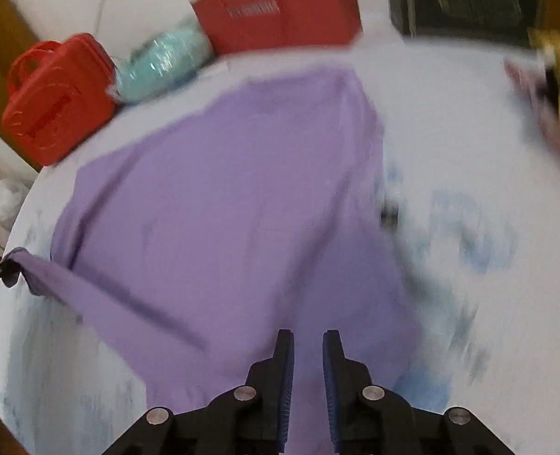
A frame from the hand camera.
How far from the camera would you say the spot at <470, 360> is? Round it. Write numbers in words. Fifteen centimetres.
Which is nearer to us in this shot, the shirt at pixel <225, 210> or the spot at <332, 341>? The spot at <332, 341>.
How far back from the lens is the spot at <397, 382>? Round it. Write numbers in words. Sixteen centimetres.
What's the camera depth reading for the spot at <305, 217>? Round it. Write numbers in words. Twenty-five centimetres.
